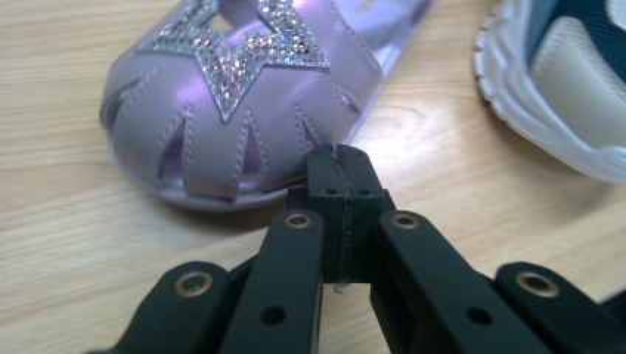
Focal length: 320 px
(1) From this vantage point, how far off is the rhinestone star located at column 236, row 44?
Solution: Roughly 93 millimetres from the viewpoint.
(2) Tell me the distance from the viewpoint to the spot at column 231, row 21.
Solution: The depth is 96 millimetres.
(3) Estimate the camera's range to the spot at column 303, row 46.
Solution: Roughly 99 millimetres.
